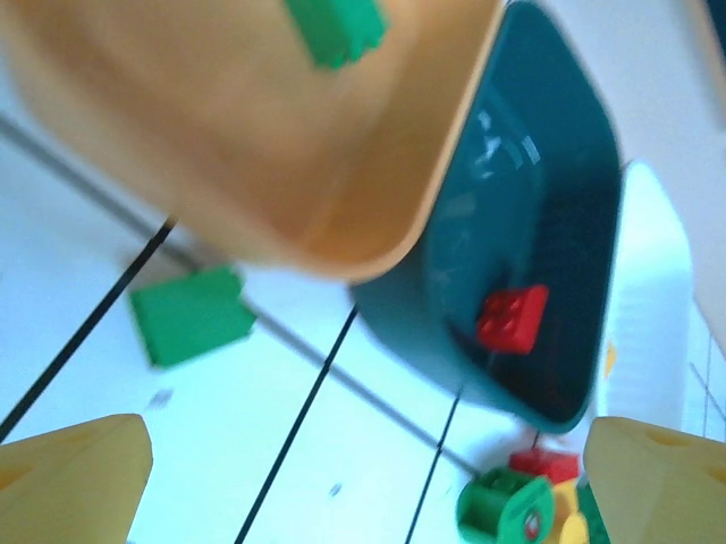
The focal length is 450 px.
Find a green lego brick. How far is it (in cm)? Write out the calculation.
Pixel: (190, 316)
Opposite edges: (141, 333), (240, 300)
Size in pixels = √((240 − 141)² + (333 − 300)²) = 104 px
Physical size ≈ 3.8 cm
Depth = focal length × physical size ÷ size in pixels = 450 × 3.8 ÷ 104 = 16.4 cm
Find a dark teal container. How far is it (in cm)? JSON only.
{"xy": [525, 212], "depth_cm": 35.9}
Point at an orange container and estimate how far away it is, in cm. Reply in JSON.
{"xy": [298, 164], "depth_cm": 22.4}
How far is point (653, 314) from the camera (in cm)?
42.3
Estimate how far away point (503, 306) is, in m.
0.297
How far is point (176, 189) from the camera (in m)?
0.130
